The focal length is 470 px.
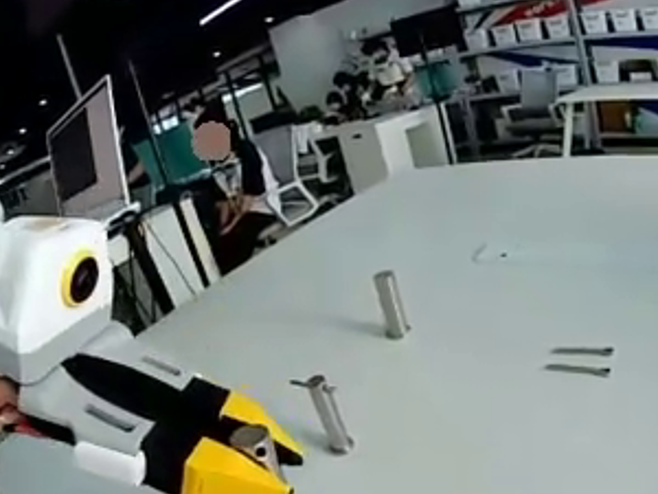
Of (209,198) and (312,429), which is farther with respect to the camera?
(209,198)

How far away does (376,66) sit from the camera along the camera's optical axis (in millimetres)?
4951

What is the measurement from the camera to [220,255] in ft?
8.913

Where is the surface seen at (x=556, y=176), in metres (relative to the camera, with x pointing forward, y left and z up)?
(0.855, -0.451, 0.156)

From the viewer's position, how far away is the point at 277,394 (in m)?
0.416

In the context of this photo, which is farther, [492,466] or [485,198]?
[485,198]

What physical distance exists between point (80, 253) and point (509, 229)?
0.586 meters

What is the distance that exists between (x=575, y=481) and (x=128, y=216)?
742 millimetres

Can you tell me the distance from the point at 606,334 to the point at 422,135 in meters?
3.970

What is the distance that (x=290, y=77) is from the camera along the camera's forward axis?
6164mm

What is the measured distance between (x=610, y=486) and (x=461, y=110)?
5580 millimetres

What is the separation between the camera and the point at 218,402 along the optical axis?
0.717 ft

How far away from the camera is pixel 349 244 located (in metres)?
0.786

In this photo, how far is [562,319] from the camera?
389 mm

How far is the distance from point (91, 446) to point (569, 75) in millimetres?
5671

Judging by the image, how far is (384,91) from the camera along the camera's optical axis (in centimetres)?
493.2

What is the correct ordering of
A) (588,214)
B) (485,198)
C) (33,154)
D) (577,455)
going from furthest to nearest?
(33,154) → (485,198) → (588,214) → (577,455)

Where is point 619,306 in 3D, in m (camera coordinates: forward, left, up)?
(0.378, -0.275, -0.046)

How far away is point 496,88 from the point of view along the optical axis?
530.2cm

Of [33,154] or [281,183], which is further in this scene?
[33,154]

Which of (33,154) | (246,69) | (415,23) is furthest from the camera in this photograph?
(246,69)

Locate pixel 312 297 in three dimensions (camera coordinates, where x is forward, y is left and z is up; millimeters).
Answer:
(614, 22, -67)

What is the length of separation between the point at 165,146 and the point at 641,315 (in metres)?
1.998
